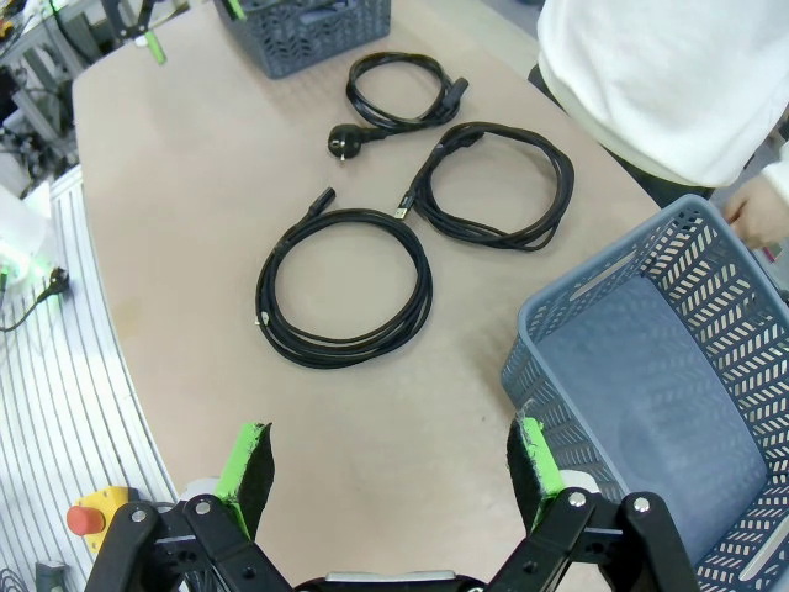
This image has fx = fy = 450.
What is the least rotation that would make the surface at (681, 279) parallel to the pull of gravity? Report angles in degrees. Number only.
2

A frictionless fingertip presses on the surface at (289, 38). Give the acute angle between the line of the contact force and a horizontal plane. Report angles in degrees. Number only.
0

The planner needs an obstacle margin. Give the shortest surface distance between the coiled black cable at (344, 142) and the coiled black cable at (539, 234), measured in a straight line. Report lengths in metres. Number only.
0.024

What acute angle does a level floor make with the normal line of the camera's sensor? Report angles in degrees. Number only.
66

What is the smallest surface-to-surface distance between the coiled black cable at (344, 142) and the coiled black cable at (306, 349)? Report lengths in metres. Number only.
0.048

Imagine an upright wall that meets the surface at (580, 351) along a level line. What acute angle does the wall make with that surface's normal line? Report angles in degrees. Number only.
0

